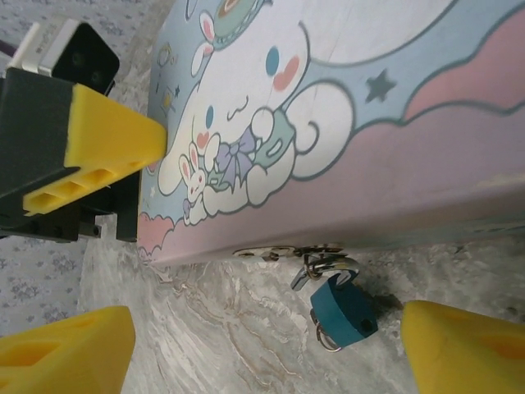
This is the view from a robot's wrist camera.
[request] Would the cartoon tin at <369, 123> need to move right to be level horizontally with the gripper, the gripper staying put?
A) No
B) Yes
[reply] A)
[request] Is the direct distance between the padlock at <344, 310> and the gripper's fingertips at most 0.071 m?
A) No
B) Yes
[reply] B)
[request] which way does the padlock at <344, 310> move in the image to get to the cartoon tin at <369, 123>, up or down?
A) up
B) down
[reply] A)
[request] To reach where the padlock at <344, 310> sits, must the cartoon tin at <369, 123> move closer to the camera or farther from the camera?
A) closer
B) farther
[reply] B)
